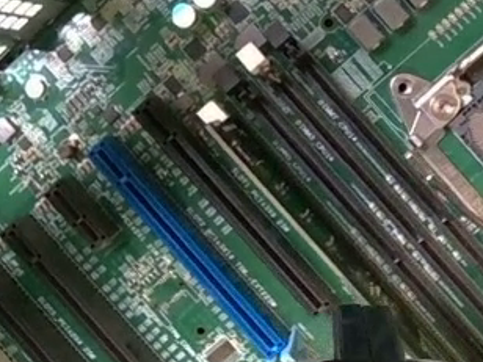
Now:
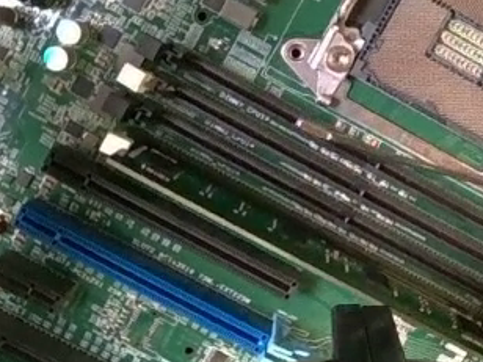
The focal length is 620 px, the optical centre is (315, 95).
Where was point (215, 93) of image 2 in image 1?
[315, 98]
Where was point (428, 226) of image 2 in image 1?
[472, 295]
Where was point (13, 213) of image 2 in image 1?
[88, 143]
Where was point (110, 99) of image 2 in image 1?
[223, 70]
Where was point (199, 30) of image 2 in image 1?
[322, 35]
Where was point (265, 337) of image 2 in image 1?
[281, 345]
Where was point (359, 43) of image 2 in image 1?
[467, 98]
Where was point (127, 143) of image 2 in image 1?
[223, 116]
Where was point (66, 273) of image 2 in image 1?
[115, 216]
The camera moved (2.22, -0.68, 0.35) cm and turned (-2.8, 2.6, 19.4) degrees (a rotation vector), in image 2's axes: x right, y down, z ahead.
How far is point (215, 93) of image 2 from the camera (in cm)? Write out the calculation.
In image 1: (315, 98)
Lens distortion: small
Corrected for the turn = (315, 98) rotated by (2.8, -2.6, -19.4) degrees = (283, 73)
Shift in x = 283 - 215 = 68 px
Pixels from centre = 283 - 315 = -32 px
Depth = (focal length × move right - pixels from centre × move ahead) / shift = (620 × 2.22 - (-32) × 0.35) / 68 = (1376.4 - (-11.2)) / 68 = 1387.6 / 68 = 20.4 cm
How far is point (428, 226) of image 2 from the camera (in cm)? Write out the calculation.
In image 1: (472, 295)
Lens distortion: small
Corrected for the turn = (472, 295) rotated by (2.8, -2.6, -19.4) degrees = (492, 203)
Shift in x = 492 - 428 = 64 px
Pixels from centre = 492 - 315 = 177 px
Depth = (focal length × move right - pixels from centre × move ahead) / shift = (620 × 2.22 - 177 × 0.35) / 64 = (1376.4 - 61.95) / 64 = 1314.45 / 64 = 20.5 cm
